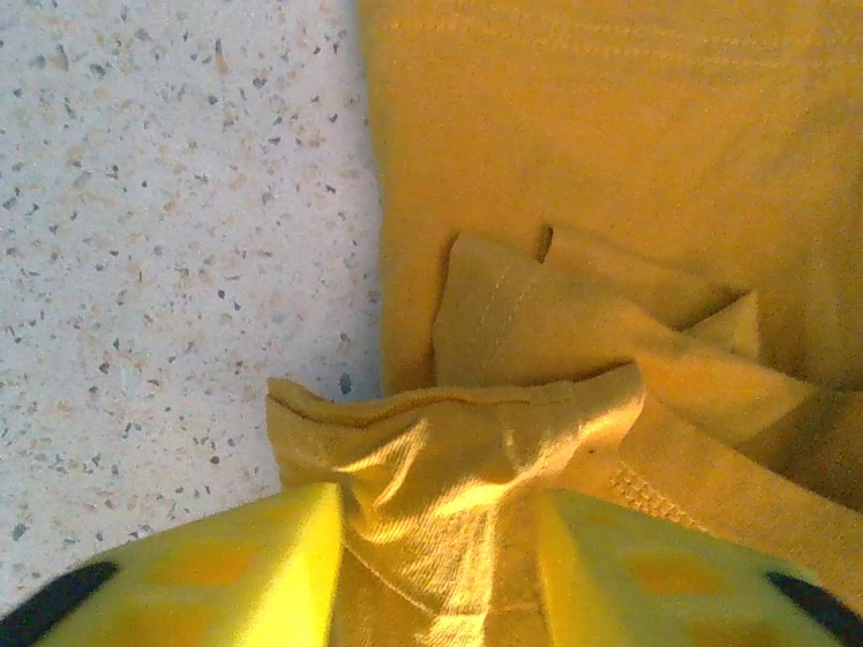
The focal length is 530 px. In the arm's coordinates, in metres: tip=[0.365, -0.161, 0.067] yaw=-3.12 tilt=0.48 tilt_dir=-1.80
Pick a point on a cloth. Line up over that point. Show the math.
Cloth: at (445, 445)
Where the gripper would land: (429, 488)
Offset right in the picture ~ 0.004 m
Offset up in the picture ~ 0.008 m
Picture right, in the arm's axes = (cos(yaw), sin(yaw)) = (cos(-3.12), sin(-3.12)) = (-1.000, -0.022)
Picture up, in the arm's axes = (-sin(yaw), cos(yaw)) = (0.022, -1.000)
Move = offset right * picture right + offset up * picture up = 0.004 * (-1.000, -0.022) + 0.008 * (0.022, -1.000) = (-0.004, -0.008) m
Goal = tip + move = (0.365, -0.161) + (-0.004, -0.008) = (0.361, -0.169) m
Length of the move = sqrt((-0.004)**2 + (-0.008)**2) = 0.009 m
Lined up to begin with (within 0.02 m)? 0.009 < 0.02, so yes
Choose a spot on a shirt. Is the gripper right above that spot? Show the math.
Shirt: at (486, 148)
Where the gripper would land: (429, 488)
Offset right in the picture ~ 0.019 m
Offset up in the picture ~ 0.082 m
Picture right, in the arm's axes = (cos(yaw), sin(yaw)) = (cos(-3.12), sin(-3.12)) = (-1.000, -0.022)
Picture up, in the arm's axes = (-sin(yaw), cos(yaw)) = (0.022, -1.000)
Move = offset right * picture right + offset up * picture up = 0.019 * (-1.000, -0.022) + 0.082 * (0.022, -1.000) = (-0.017, -0.082) m
Goal = tip + move = (0.365, -0.161) + (-0.017, -0.082) = (0.348, -0.243) m
Length of the move = sqrt((-0.017)**2 + (-0.082)**2) = 0.084 m
Lined up (within 0.02 m)? 0.084 >= 0.02, so no
